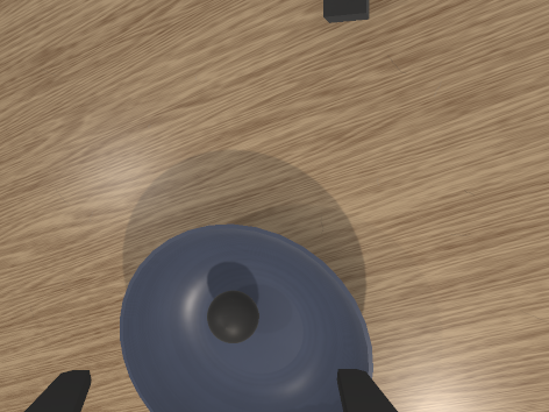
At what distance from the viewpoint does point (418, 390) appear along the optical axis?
0.38 meters

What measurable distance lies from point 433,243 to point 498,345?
85 millimetres

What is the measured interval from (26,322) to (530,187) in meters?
0.44

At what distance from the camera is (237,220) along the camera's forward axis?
1.274 feet

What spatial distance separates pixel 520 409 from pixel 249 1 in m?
0.35

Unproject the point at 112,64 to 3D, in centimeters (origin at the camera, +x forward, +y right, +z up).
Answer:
(38.8, -12.6, 11.0)

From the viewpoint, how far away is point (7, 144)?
42.5 centimetres

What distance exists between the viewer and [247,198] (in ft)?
1.26

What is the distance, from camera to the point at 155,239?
0.41 metres

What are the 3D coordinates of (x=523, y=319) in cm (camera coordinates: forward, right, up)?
(35.3, 17.0, -7.8)

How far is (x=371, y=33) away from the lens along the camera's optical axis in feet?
1.12

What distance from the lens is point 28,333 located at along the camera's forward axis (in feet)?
1.51

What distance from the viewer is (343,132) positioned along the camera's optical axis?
35.7cm
